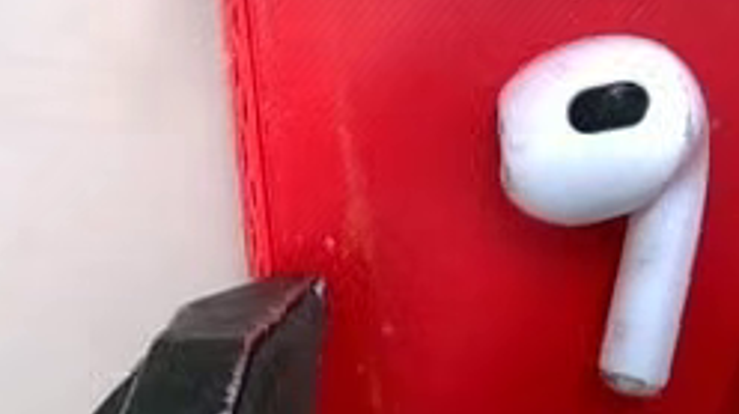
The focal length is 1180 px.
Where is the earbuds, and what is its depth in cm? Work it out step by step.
Pixel: (600, 144)
Opposite edges: (534, 217), (701, 217)
Size in pixels = 701 - 534 = 167 px
Physical size ≈ 1.4 cm
Distance from the camera = focal length * physical size / size in pixels = 1180 * 1.4 / 167 = 9.9 cm
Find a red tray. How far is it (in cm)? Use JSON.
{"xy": [415, 10], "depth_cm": 10.4}
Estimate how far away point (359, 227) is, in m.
0.106
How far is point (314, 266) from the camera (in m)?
0.107
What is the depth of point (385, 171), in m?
0.106
